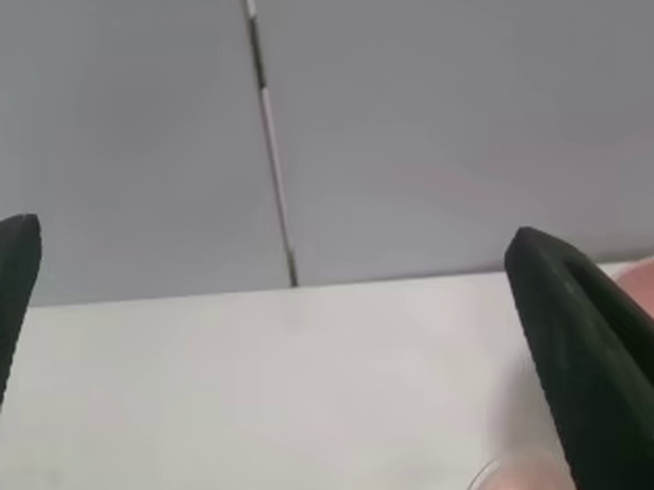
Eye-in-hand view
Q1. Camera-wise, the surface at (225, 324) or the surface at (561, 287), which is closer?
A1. surface at (561, 287)

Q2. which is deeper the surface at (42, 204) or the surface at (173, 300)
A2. surface at (173, 300)

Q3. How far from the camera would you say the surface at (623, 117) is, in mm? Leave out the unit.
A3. 384

